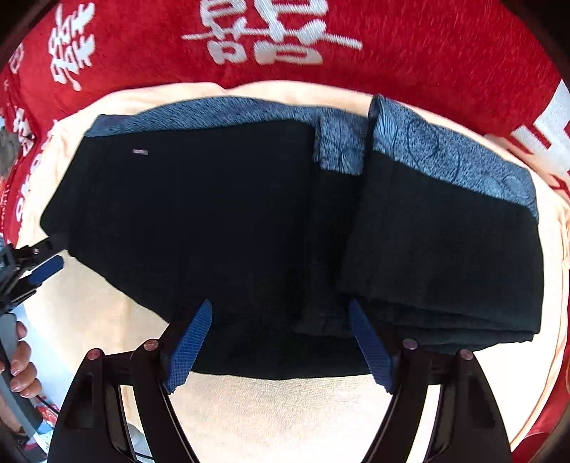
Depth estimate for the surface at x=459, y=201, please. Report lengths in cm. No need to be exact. Roughly 11 centimeters.
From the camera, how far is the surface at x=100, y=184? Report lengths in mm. It's 183 millimeters away.
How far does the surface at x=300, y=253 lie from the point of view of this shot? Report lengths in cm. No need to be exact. It's about 14 centimeters away.
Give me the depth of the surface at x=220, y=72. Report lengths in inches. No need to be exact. Somewhere near 8 inches.
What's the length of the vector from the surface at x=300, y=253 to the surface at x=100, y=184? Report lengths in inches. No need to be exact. 9 inches
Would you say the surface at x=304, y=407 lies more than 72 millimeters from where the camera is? yep
